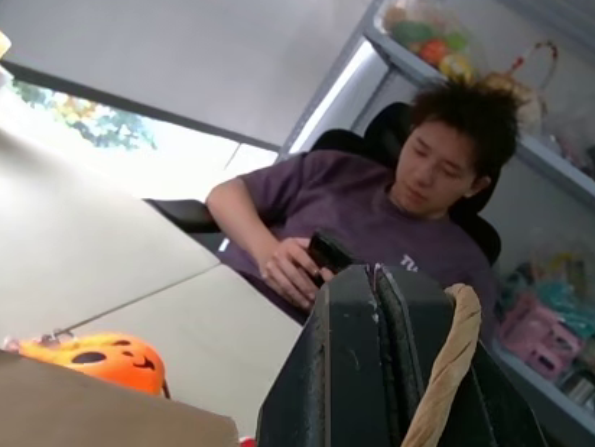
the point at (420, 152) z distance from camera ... 110.4 cm.
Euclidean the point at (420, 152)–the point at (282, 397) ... 107.5 cm.
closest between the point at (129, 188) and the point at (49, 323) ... The point at (49, 323).
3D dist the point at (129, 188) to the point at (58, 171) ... 10.2 cm.
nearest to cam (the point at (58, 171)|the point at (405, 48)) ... The point at (58, 171).
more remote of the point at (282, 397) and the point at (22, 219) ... The point at (22, 219).
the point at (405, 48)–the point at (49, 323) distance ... 141.0 cm.
